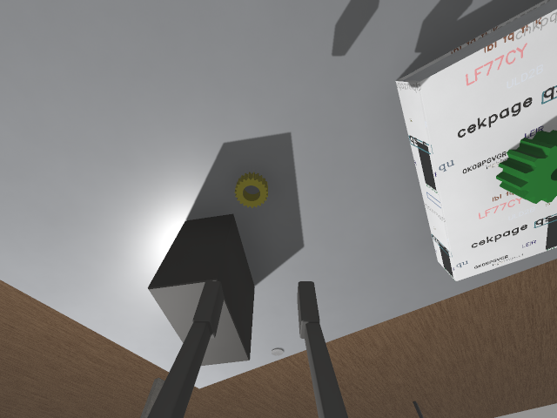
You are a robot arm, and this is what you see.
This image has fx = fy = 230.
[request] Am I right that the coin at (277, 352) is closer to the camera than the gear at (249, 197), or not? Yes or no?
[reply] No.
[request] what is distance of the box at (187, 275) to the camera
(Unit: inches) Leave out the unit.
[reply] 6.5
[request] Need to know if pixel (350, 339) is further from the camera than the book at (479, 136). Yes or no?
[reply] Yes.
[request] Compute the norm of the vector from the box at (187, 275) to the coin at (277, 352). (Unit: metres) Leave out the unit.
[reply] 0.270
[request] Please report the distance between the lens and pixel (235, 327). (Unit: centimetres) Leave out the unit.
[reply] 18.7
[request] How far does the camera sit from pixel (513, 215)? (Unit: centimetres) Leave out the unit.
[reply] 20.7
